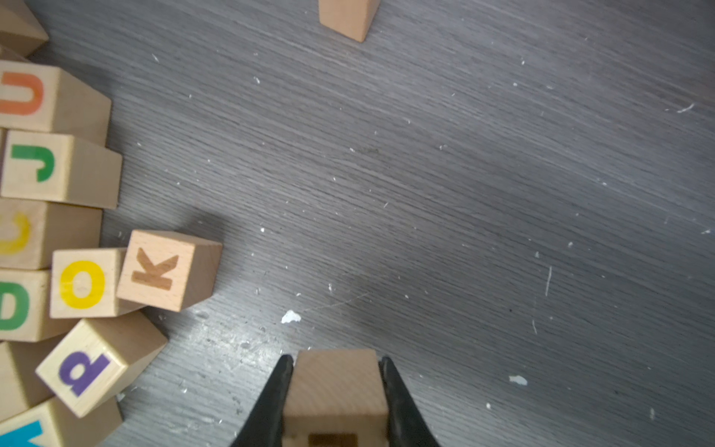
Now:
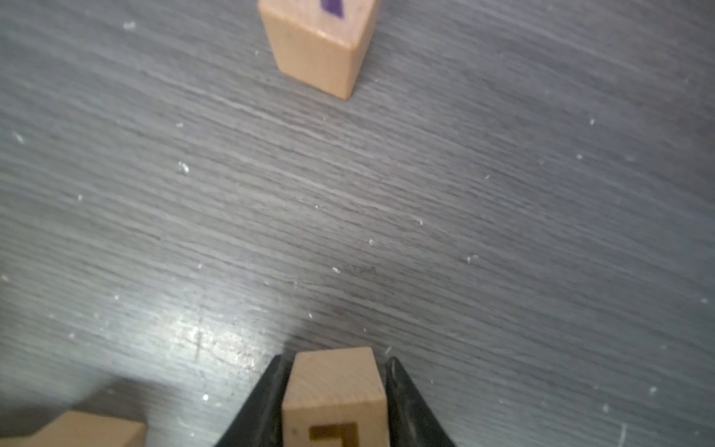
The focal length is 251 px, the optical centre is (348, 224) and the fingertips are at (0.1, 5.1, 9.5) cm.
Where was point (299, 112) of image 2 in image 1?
[332, 49]
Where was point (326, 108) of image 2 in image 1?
[349, 47]
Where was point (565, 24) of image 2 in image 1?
[503, 1]
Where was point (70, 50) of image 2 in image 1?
[190, 7]
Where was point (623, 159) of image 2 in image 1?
[545, 87]
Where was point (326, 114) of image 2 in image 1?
[349, 51]
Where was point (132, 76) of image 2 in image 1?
[227, 23]
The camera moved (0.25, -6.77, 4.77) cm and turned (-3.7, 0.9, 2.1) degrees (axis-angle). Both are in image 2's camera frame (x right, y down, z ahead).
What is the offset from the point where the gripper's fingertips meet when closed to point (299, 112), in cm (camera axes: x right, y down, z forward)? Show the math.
Same point in image 1: (332, 49)
Lens distortion: small, but non-square pixels can throw off triangulation
Depth by eye ≈ 9.7 cm
Right of the camera ≈ -1.9 cm
Down from the camera ≈ -4.1 cm
From the fingertips = (right, down, depth) - fingertips = (-1.9, -4.1, 9.7) - (0.1, 5.1, 9.5) = (-2.0, -9.2, 0.2) cm
Between the fingers? no
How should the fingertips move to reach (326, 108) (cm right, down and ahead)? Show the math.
Same point in image 1: (349, 47)
Lens distortion: small, but non-square pixels can throw off triangulation
Depth by eye ≈ 9.7 cm
Right of the camera ≈ -0.8 cm
Down from the camera ≈ -4.2 cm
From the fingertips = (right, down, depth) - fingertips = (-0.8, -4.2, 9.7) - (0.1, 5.1, 9.5) = (-0.9, -9.3, 0.2) cm
Between the fingers? no
